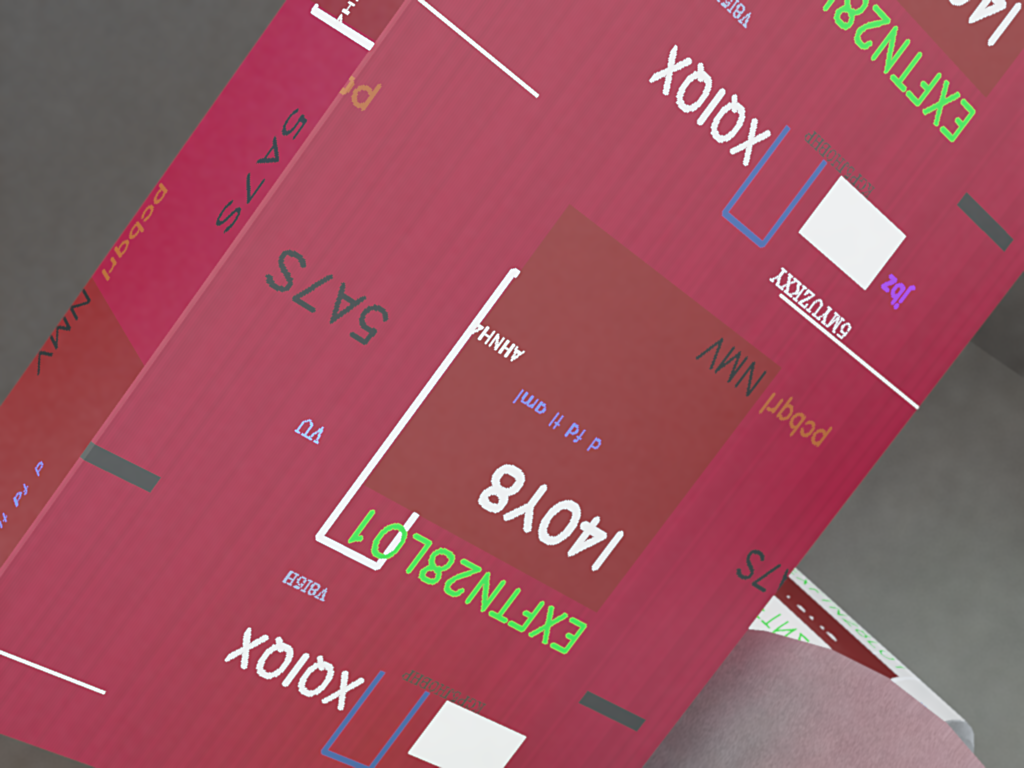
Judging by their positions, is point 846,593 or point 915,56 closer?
point 915,56

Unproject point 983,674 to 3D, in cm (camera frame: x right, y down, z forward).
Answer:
(19.2, 11.8, 62.3)

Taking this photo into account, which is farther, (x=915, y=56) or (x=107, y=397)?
(x=915, y=56)

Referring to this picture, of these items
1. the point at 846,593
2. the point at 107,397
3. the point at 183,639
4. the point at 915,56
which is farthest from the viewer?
the point at 846,593

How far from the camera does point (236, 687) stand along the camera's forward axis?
0.366m

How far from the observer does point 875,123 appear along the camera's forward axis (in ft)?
1.246

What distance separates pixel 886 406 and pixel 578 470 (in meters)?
0.096

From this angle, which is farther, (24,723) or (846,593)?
(846,593)

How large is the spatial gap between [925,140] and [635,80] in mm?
89

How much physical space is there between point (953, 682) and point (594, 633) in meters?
0.272

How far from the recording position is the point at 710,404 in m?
0.394

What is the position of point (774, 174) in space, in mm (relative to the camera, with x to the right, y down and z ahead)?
(64, -51, 373)

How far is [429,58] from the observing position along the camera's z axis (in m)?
0.321

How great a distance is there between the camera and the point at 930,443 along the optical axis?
705mm

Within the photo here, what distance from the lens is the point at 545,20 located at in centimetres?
32.9

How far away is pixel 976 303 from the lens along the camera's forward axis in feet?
1.379

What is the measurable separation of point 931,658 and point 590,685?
10.47 inches

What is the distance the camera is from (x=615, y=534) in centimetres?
39.8

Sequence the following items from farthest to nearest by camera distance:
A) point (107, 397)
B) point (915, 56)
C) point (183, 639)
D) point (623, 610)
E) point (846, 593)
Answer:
point (846, 593) → point (623, 610) → point (915, 56) → point (183, 639) → point (107, 397)

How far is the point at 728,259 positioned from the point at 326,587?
0.126m

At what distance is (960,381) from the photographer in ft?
2.379

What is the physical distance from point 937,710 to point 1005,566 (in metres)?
0.129

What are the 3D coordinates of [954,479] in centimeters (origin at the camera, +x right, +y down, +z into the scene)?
(19.9, 4.3, 68.9)
